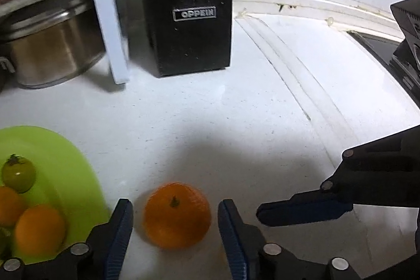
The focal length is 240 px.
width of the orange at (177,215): 3.9 centimetres
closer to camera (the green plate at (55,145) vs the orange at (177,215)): the orange
